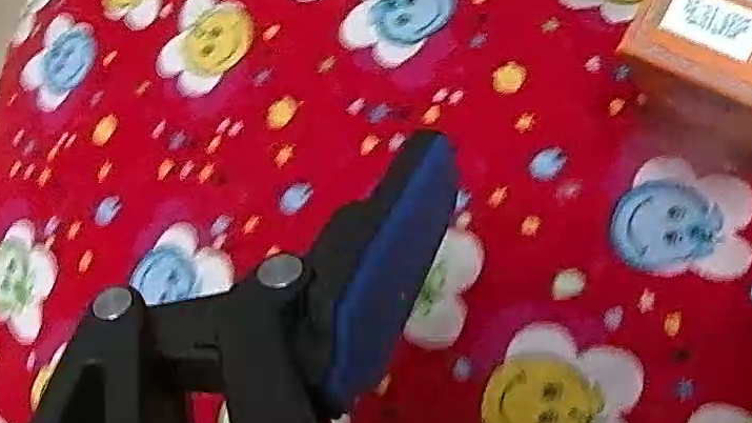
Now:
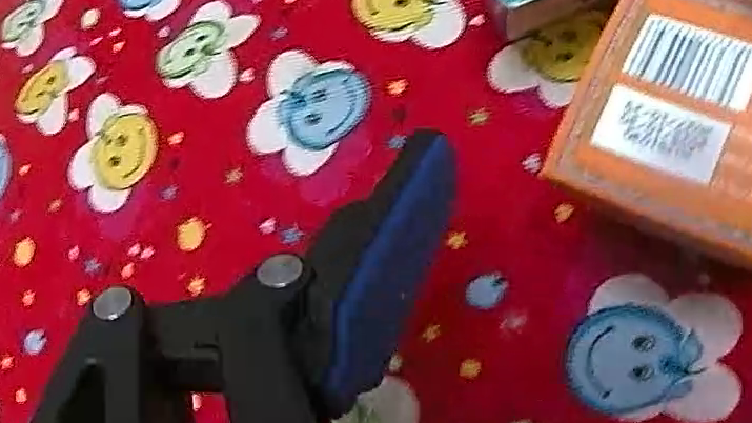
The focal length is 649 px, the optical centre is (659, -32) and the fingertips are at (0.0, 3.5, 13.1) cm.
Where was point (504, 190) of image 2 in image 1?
[568, 84]
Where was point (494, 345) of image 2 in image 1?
[550, 208]
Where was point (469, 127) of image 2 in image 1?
[541, 34]
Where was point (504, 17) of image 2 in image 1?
out of view
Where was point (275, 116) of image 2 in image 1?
[367, 16]
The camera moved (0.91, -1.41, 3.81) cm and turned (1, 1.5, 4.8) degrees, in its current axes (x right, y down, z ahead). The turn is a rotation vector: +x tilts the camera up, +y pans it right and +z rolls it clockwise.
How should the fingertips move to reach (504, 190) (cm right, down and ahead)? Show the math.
In image 1: (568, 84)
Lens distortion: too large to triangulate
Estimated depth ~ 14.6 cm
Right of the camera ~ -3.7 cm
Down from the camera ~ 5.3 cm
From the fingertips = (right, down, depth) - fingertips = (-3.7, 5.3, 14.6) - (0.0, 3.5, 13.1) = (-3.7, 1.8, 1.5) cm
Between the fingers? no
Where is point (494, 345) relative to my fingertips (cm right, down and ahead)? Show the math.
In image 1: (550, 208)
Lens distortion: too large to triangulate
Estimated depth ~ 12.0 cm
Right of the camera ~ -3.6 cm
Down from the camera ~ 8.2 cm
From the fingertips = (right, down, depth) - fingertips = (-3.6, 8.2, 12.0) - (0.0, 3.5, 13.1) = (-3.6, 4.7, -1.1) cm
Between the fingers? no
